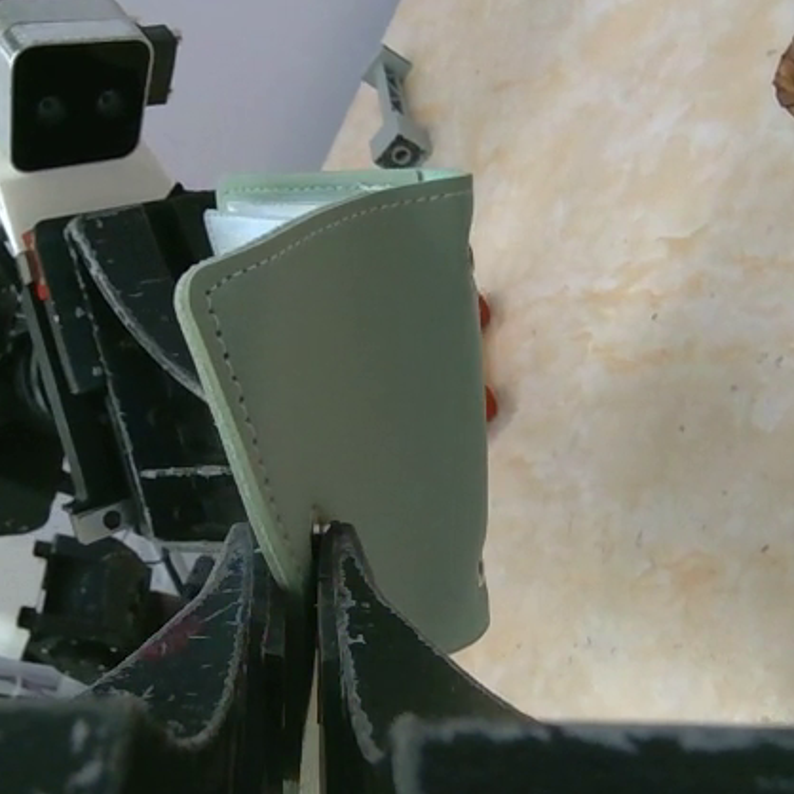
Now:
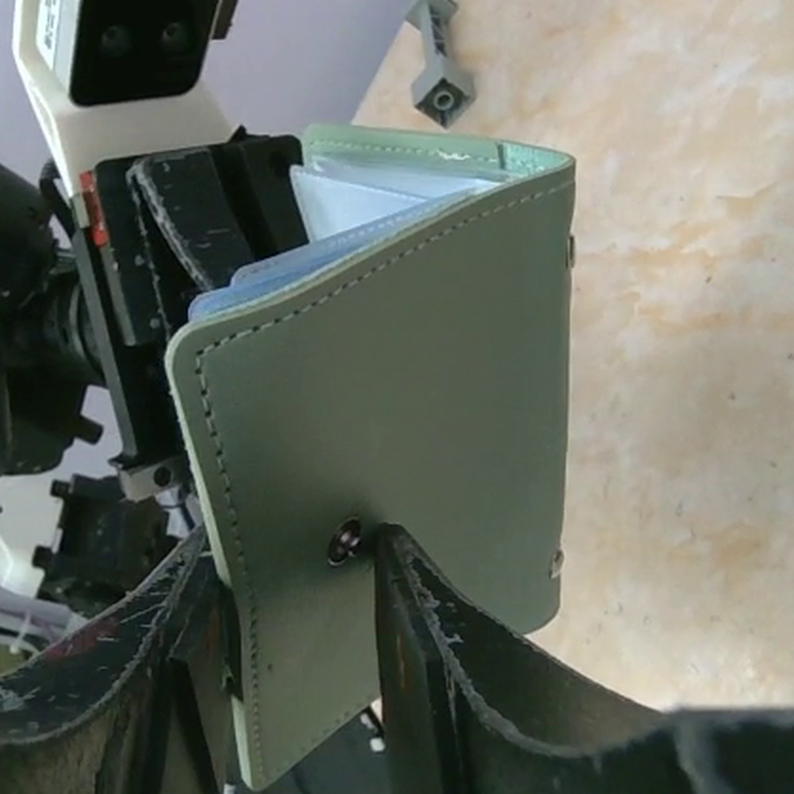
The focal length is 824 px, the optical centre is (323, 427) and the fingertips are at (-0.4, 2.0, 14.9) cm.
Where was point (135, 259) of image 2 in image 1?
[76, 311]
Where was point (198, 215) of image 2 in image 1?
[131, 267]
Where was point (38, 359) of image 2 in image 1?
[10, 417]
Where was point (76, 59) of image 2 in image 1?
[14, 128]
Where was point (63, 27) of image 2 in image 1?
[2, 100]
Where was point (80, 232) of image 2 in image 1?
[26, 289]
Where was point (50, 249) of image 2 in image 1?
[11, 312]
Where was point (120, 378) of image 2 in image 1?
[68, 426]
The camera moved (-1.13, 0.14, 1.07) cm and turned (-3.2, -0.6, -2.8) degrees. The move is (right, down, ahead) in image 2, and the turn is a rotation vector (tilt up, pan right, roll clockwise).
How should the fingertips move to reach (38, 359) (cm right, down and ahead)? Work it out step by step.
Same point in image 1: (10, 417)
Lens distortion: too large to triangulate
Depth by eye: about 30.9 cm
Right of the camera = (x - centre x) * depth / focal length = (38 - 323) * 30.9 / 824 = -10.7 cm
Down from the camera = (y - centre y) * depth / focal length = (359 - 427) * 30.9 / 824 = -2.5 cm
Offset = (right, down, depth) - fingertips = (-10.7, -2.5, 30.9) - (-0.4, 2.0, 14.9) = (-10.3, -4.5, 16.0) cm
Would the fingertips close on that exact spot? no
